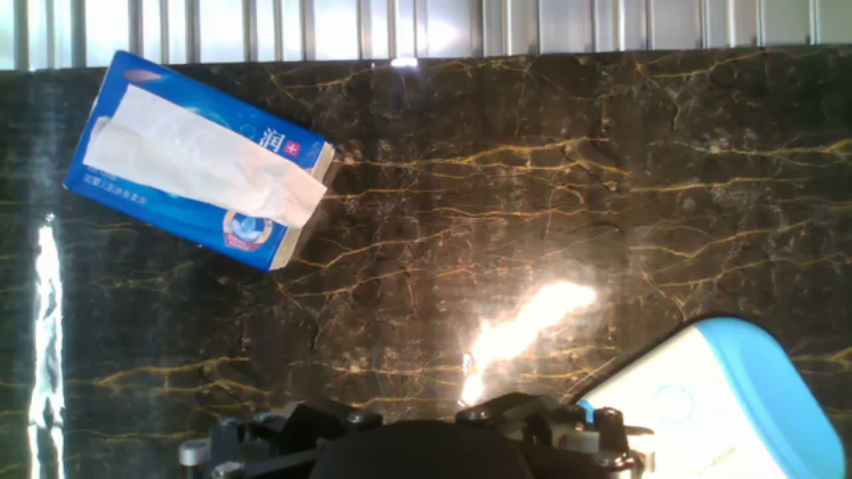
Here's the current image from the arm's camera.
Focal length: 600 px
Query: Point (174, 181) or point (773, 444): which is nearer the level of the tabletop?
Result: point (773, 444)
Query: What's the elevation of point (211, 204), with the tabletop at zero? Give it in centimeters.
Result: 4.9
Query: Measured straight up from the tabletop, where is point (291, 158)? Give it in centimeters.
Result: 4.7
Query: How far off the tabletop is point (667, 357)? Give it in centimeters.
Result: 1.6
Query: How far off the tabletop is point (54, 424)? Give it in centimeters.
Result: 0.0
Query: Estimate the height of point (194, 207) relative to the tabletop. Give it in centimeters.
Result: 4.5
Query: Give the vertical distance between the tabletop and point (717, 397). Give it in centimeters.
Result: 2.6
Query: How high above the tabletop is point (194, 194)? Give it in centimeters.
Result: 5.1
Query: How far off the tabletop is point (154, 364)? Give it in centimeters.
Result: 0.0
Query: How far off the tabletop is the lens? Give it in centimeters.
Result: 41.9
